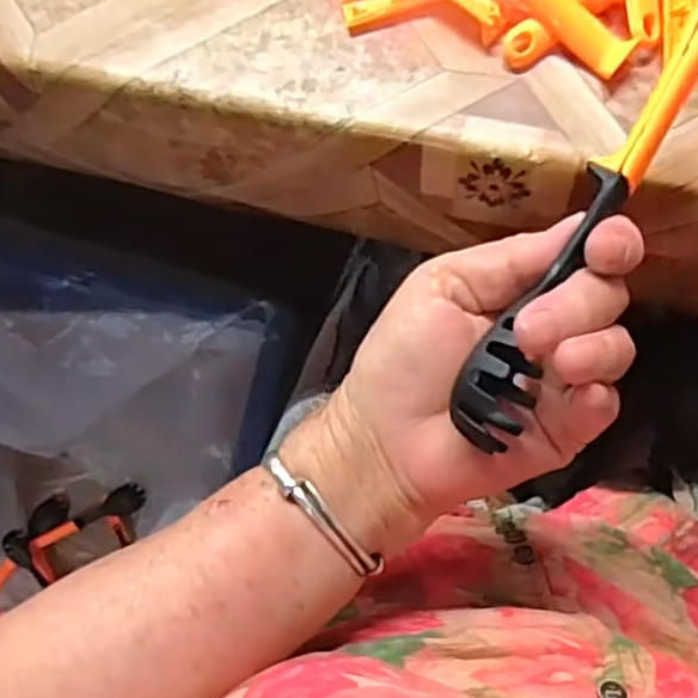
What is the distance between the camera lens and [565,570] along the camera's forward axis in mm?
341

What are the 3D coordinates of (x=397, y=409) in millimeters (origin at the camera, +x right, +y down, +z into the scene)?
(18, 23, 267)

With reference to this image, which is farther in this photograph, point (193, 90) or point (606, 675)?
point (193, 90)

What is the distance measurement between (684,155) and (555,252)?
95 mm

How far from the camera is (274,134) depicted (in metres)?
0.351

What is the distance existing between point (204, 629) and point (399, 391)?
0.357 ft

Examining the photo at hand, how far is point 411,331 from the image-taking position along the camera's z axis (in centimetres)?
26.6

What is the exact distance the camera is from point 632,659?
0.880ft

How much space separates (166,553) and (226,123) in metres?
0.190

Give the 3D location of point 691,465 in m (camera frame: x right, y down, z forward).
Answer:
(0.201, 0.070, 0.424)

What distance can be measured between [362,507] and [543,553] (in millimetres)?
127

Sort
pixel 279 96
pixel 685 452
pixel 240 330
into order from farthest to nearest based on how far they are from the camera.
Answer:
pixel 240 330, pixel 685 452, pixel 279 96

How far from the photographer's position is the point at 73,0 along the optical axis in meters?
0.374

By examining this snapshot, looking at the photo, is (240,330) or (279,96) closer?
(279,96)

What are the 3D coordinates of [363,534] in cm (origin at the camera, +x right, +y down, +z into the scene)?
(0.6, 7.1, 27.3)

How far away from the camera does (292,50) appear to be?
35.1 centimetres

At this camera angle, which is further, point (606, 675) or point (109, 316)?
point (109, 316)

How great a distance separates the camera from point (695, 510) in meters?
0.407

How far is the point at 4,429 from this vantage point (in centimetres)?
75.9

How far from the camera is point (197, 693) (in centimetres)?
25.1

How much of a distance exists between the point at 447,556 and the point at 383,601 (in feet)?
0.128

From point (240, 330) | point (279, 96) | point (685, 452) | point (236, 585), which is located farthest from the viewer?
point (240, 330)

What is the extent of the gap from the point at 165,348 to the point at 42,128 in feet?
0.889
